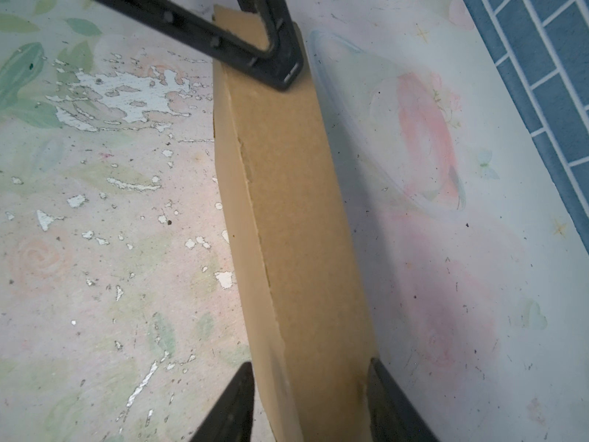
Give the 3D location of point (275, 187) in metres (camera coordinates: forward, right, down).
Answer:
(0.102, -0.007, -0.012)

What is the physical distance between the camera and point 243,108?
0.349ft

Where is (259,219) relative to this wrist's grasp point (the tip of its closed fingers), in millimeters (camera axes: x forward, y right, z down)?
(6, -17, -54)

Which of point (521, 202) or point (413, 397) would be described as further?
point (521, 202)

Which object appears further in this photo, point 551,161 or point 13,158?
point 551,161

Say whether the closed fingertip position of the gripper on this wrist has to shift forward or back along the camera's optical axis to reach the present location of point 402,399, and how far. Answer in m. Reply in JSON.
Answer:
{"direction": "back", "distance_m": 0.022}

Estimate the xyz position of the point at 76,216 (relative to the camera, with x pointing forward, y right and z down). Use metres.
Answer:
(0.211, -0.175, -0.003)

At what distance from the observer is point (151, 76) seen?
0.818 feet

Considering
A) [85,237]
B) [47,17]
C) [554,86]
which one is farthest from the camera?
[554,86]

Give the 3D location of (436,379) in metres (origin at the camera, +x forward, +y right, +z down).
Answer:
(0.251, 0.151, 0.157)

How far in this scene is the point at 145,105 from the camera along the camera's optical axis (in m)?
0.242

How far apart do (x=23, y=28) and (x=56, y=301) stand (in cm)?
22.0

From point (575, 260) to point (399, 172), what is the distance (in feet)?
1.000

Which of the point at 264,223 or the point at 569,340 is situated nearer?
the point at 264,223

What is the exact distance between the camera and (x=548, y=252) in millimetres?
329

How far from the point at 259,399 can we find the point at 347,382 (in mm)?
156

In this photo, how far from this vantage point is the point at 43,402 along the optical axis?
0.181 meters

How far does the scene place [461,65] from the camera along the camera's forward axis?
0.362 meters

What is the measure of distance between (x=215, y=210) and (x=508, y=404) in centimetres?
37.9

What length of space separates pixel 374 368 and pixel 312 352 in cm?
2.2

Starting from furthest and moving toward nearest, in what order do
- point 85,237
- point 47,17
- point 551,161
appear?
point 551,161 > point 47,17 > point 85,237

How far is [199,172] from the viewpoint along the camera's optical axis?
9.46 inches

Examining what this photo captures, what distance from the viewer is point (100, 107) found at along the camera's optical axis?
233 millimetres

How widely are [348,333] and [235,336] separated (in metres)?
0.152

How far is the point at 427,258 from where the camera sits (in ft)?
0.916

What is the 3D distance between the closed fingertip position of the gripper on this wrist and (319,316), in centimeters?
2.1

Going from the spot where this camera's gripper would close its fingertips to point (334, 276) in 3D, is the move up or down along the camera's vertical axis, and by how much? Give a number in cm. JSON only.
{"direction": "up", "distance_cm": 3.3}
